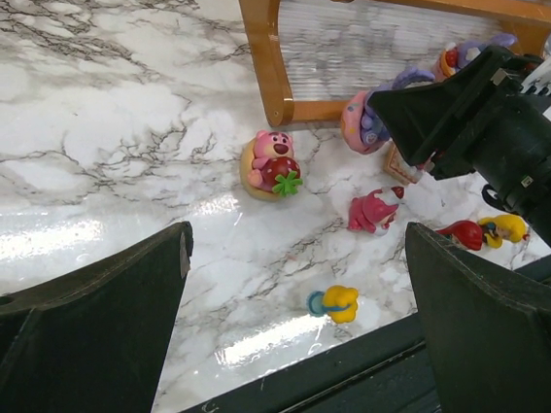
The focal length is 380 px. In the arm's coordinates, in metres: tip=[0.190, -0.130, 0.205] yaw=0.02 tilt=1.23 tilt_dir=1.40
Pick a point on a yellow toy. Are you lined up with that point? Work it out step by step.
Yellow toy: pixel (335, 301)
Going straight down, the gripper lands at: (193, 271)
Error right in the picture ≈ 0.110 m
Error up in the picture ≈ -0.024 m
Picture right, in the arm's axes = (cos(yaw), sin(yaw)) = (cos(0.02), sin(0.02)) = (1.000, 0.020)
Picture up, in the arm's axes = (-sin(yaw), cos(yaw)) = (-0.020, 1.000)
Move = error right · picture right + error up · picture up = 0.110 · (1.000, 0.020) + (-0.024) · (-0.020, 1.000) = (0.110, -0.022) m
Goal = tip + move = (0.190, -0.130) + (0.110, -0.022) = (0.300, -0.152) m
Length of the move = √(0.110² + (-0.022)²) = 0.112 m
Lined up (within 0.02 m)? 0.112 ≥ 0.02, so no
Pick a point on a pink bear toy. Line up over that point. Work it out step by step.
Pink bear toy: pixel (273, 145)
Going straight down, the gripper lands at: (193, 271)
Error right in the picture ≈ 0.051 m
Error up in the picture ≈ 0.108 m
Picture right, in the arm's axes = (cos(yaw), sin(yaw)) = (cos(0.02), sin(0.02)) = (1.000, 0.020)
Picture up, in the arm's axes = (-sin(yaw), cos(yaw)) = (-0.020, 1.000)
Move = error right · picture right + error up · picture up = 0.051 · (1.000, 0.020) + 0.108 · (-0.020, 1.000) = (0.049, 0.109) m
Goal = tip + move = (0.190, -0.130) + (0.049, 0.109) = (0.239, -0.021) m
Length of the move = √(0.049² + 0.109²) = 0.120 m
Lined up already (within 0.02 m)? 0.120 ≥ 0.02, so no
